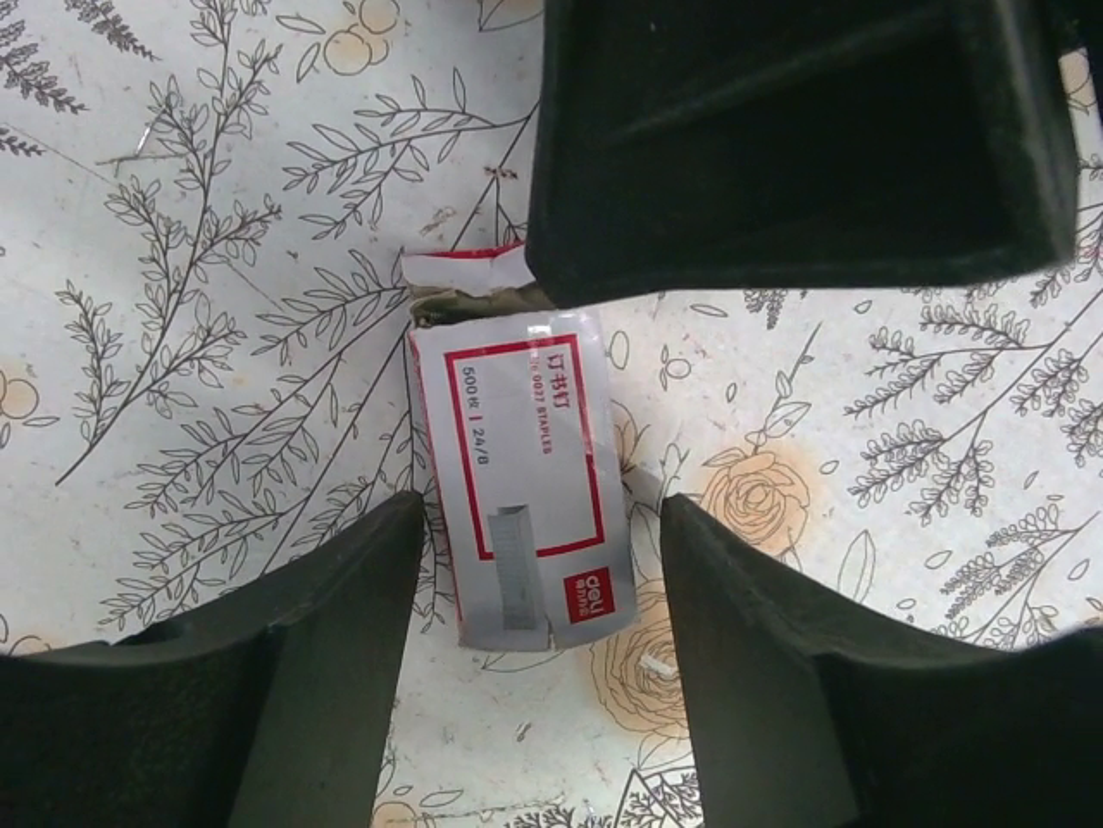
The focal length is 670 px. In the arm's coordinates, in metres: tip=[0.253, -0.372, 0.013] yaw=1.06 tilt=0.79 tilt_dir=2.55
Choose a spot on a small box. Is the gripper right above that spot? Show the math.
Small box: pixel (514, 387)
Going straight down, the gripper lands at: (538, 506)
Offset right in the picture: about -0.006 m
Offset up in the picture: about 0.027 m
Picture right, in the arm's axes = (cos(yaw), sin(yaw)) = (cos(1.06), sin(1.06)) = (0.489, 0.872)
Picture up, in the arm's axes = (-sin(yaw), cos(yaw)) = (-0.872, 0.489)
Move = offset right * picture right + offset up * picture up = -0.006 * (0.489, 0.872) + 0.027 * (-0.872, 0.489) = (-0.026, 0.008) m
Goal = tip + move = (0.253, -0.372) + (-0.026, 0.008) = (0.227, -0.364) m
Length of the move = sqrt((-0.026)^2 + 0.008^2) = 0.027 m
Lined up (within 0.02 m)? 0.027 >= 0.02, so no
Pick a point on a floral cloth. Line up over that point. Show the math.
Floral cloth: pixel (224, 168)
Going straight down, the gripper lands at: (538, 506)
Offset right in the picture: about -0.066 m
Offset up in the picture: about 0.072 m
Picture right, in the arm's axes = (cos(yaw), sin(yaw)) = (cos(1.06), sin(1.06)) = (0.489, 0.872)
Picture up, in the arm's axes = (-sin(yaw), cos(yaw)) = (-0.872, 0.489)
Move = offset right * picture right + offset up * picture up = -0.066 * (0.489, 0.872) + 0.072 * (-0.872, 0.489) = (-0.095, -0.022) m
Goal = tip + move = (0.253, -0.372) + (-0.095, -0.022) = (0.158, -0.394) m
Length of the move = sqrt((-0.095)^2 + (-0.022)^2) = 0.098 m
Lined up before moving (within 0.02 m)? 0.098 >= 0.02, so no
